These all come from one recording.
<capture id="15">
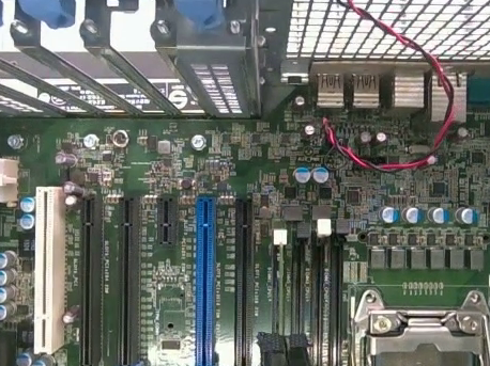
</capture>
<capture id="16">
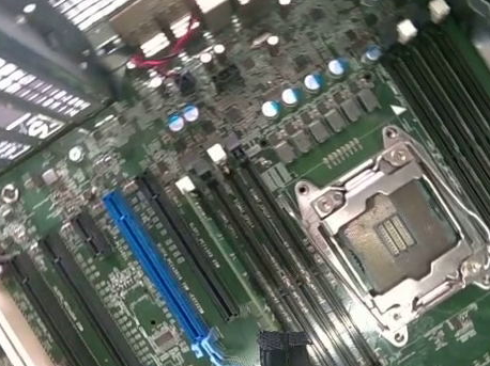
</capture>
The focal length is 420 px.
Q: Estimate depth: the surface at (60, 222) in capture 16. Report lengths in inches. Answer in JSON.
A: {"result_in": 9.3}
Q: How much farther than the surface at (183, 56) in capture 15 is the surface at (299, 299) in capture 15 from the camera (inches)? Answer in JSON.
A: {"result_in": 3.8}
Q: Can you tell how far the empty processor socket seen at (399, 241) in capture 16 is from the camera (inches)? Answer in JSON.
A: {"result_in": 8.9}
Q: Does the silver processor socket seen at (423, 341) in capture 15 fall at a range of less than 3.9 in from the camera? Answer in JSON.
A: {"result": false}
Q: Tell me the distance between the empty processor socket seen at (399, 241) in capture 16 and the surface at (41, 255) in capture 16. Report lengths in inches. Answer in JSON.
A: {"result_in": 7.8}
